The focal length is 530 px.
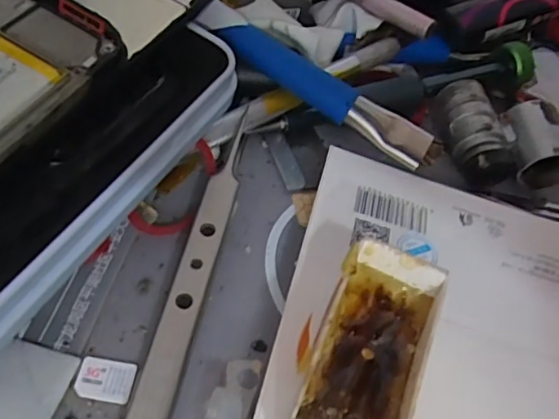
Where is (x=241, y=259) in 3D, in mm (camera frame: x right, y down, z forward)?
(-10, 14, 145)

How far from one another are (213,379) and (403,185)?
79mm

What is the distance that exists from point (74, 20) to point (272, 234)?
0.252 feet

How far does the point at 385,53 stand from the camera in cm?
19.0

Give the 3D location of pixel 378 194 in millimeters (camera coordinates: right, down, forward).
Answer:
(29, -4, 155)

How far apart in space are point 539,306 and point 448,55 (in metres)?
0.110

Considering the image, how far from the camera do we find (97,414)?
116mm

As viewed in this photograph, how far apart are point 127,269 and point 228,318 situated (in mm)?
30

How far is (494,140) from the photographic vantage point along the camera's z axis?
0.171 metres

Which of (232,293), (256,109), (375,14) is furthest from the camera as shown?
(375,14)

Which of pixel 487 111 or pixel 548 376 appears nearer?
pixel 548 376

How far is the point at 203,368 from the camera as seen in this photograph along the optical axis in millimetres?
125

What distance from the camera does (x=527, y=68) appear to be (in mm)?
201

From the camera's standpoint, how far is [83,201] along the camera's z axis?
0.108 metres

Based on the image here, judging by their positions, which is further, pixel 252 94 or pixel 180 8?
pixel 252 94

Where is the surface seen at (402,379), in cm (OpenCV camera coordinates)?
(2.5, 3.5, 10.9)

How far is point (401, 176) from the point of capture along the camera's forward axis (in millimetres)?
162

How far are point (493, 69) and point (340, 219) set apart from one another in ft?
0.332

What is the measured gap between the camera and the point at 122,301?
13.3cm

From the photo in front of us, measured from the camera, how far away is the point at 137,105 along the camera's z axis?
13.3 centimetres

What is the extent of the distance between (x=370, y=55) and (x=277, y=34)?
1.36 inches

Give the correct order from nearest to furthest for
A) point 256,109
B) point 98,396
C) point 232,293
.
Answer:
point 98,396, point 232,293, point 256,109

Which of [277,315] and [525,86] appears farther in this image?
[525,86]
